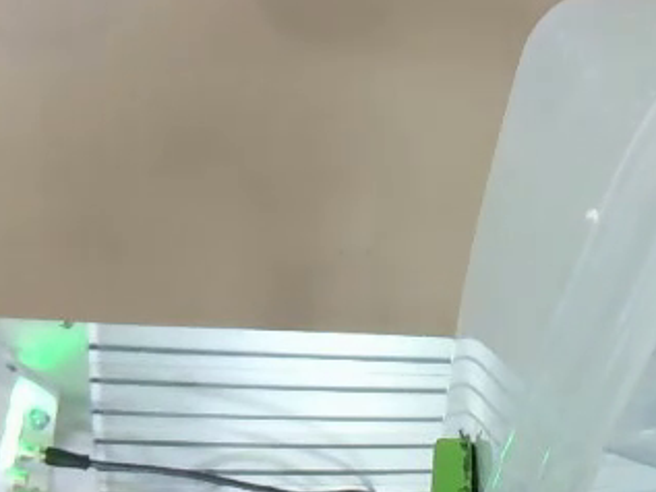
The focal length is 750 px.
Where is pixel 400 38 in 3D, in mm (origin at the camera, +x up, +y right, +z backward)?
(91, 30, -319)

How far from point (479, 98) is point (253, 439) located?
1.198ft

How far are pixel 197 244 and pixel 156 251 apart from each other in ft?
0.07

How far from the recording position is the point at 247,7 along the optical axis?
0.999 feet

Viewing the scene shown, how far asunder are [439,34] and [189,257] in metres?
0.15

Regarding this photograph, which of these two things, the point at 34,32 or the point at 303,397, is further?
the point at 303,397

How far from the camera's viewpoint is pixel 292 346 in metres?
0.56

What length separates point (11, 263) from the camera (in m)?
0.34

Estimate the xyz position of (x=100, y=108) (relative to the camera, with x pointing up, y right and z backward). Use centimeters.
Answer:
(6.1, -10.0, -31.6)

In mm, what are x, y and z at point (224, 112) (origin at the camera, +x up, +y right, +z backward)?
(58, -46, -325)

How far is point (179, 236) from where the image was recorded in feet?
1.14

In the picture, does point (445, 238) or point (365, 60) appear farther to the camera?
point (445, 238)

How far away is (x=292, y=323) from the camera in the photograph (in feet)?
1.24

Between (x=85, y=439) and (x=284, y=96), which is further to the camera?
(x=85, y=439)

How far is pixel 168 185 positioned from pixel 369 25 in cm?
11.3

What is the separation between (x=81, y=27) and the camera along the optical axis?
0.981ft

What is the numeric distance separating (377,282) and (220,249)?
0.08 meters

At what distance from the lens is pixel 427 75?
32.8cm

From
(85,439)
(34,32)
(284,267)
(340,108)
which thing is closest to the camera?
(34,32)

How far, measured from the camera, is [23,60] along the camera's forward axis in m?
0.30

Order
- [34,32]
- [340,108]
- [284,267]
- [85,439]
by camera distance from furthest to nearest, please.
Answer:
1. [85,439]
2. [284,267]
3. [340,108]
4. [34,32]

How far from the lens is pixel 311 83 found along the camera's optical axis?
324 millimetres

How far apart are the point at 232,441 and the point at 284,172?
12.57 inches
